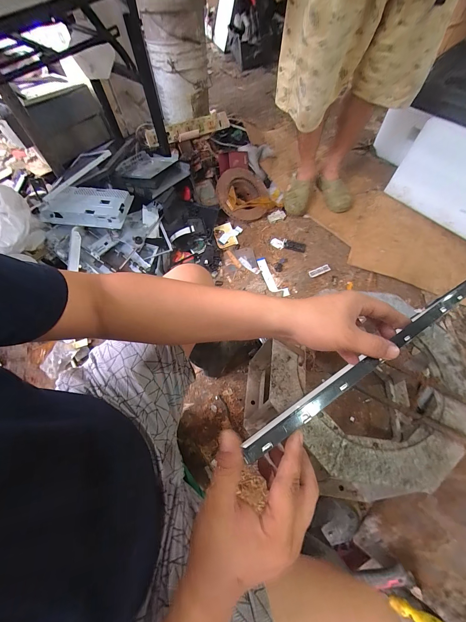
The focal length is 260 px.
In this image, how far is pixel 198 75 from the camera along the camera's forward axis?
1.265 m

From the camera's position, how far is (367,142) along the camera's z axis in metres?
1.366

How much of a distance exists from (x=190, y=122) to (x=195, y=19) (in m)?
0.446

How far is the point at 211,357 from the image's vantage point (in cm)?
76.2

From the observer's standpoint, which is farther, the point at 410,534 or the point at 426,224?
the point at 426,224

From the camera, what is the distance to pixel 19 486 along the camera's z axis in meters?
0.186

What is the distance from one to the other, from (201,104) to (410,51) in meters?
1.129

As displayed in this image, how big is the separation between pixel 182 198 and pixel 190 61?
26.75 inches

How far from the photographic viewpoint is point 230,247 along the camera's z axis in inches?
44.63

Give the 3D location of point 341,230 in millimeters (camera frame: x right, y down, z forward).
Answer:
(478, -355, 1137)

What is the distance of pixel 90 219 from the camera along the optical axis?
0.944 meters

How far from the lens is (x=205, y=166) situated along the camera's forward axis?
118.8cm

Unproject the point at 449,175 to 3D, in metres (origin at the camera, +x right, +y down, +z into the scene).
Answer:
(0.877, -0.550, 1.046)

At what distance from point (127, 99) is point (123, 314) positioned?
1.652 meters

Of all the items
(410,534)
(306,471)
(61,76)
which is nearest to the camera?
(306,471)

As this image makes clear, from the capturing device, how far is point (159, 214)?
105.9cm

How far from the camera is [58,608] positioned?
0.631 ft

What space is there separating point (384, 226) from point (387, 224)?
2.5 centimetres

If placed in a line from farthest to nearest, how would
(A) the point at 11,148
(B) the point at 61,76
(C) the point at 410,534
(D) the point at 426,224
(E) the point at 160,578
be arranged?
(A) the point at 11,148, (B) the point at 61,76, (D) the point at 426,224, (C) the point at 410,534, (E) the point at 160,578

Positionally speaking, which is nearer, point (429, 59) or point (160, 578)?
point (160, 578)

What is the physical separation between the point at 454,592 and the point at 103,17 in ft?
5.507

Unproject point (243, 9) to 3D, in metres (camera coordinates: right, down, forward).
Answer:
(0.062, -1.795, 1.535)
